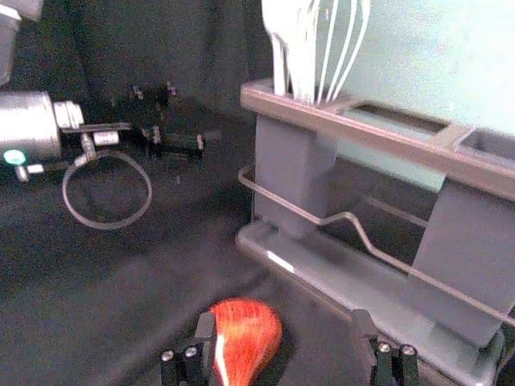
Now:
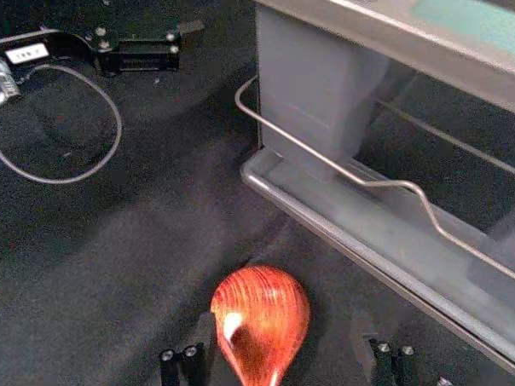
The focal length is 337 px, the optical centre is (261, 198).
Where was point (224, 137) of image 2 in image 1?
[225, 218]
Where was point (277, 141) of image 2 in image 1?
[265, 209]
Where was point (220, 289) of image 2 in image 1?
[212, 308]
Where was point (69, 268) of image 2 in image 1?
[89, 293]
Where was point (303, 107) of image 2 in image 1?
[283, 179]
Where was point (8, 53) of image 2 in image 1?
[95, 136]
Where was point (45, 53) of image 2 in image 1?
[117, 141]
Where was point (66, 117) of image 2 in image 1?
[106, 195]
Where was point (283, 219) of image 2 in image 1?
[265, 273]
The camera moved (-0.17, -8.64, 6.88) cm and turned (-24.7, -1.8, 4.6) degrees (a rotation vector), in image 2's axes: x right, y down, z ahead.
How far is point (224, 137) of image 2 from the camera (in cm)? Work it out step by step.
Same point in image 1: (225, 218)
Lens distortion: small
With the camera's turn undone = (225, 218) rotated by (24.7, 1.8, -4.6) degrees = (229, 70)
Disparity in y = 70 − 137 = -67 px
Pixels from centre = 70 − 198 = -128 px
Depth = (focal length × move down − pixels from centre × move ahead) ÷ disparity = (337 × (-8.64) − (-128) × 6.88) ÷ (-67) = (-2911.68 − (-880.64)) ÷ (-67) = -2031.04 ÷ (-67) = 30.3 cm
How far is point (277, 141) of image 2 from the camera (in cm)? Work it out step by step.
Same point in image 1: (265, 209)
Lens distortion: small
With the camera's turn undone = (265, 209) rotated by (24.7, 1.8, -4.6) degrees = (271, 55)
Disparity in y = 55 − 141 = -86 px
Pixels from centre = 55 − 198 = -143 px
Depth = (focal length × move down − pixels from centre × move ahead) ÷ disparity = (337 × (-8.64) − (-143) × 6.88) ÷ (-86) = (-2911.68 − (-983.84)) ÷ (-86) = -1927.84 ÷ (-86) = 22.4 cm
